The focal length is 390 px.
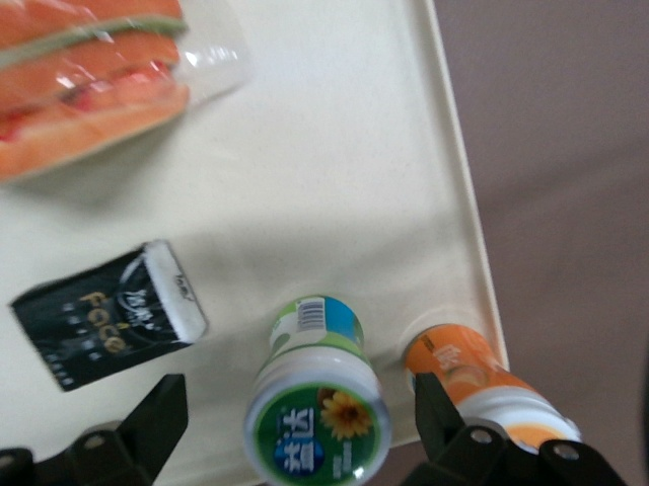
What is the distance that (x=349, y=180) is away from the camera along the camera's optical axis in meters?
0.20

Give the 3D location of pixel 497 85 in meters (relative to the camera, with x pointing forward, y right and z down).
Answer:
(0.196, 0.085, -0.080)

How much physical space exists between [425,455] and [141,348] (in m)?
0.18

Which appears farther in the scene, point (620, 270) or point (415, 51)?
point (620, 270)

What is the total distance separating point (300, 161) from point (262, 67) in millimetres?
49

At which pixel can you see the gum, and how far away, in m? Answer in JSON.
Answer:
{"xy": [316, 406], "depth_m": 0.139}

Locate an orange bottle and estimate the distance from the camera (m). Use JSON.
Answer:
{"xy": [477, 380], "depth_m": 0.172}

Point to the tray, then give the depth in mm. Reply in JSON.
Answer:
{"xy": [345, 172], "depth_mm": 201}

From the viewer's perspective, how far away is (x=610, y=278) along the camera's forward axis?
0.22 m

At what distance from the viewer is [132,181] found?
0.20m

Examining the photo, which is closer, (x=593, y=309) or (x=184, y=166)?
(x=184, y=166)

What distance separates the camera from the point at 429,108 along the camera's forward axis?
19.5 cm

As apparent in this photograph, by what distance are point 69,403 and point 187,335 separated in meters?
0.10

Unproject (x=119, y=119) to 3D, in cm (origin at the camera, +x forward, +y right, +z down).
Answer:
(14.3, -7.7, -4.6)

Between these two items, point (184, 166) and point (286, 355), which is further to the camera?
point (184, 166)

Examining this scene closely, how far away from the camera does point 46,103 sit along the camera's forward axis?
0.12 meters

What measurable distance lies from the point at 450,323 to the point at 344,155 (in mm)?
111

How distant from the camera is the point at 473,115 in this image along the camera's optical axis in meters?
0.20

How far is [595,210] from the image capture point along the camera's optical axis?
0.21m

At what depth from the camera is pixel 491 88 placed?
19.6cm
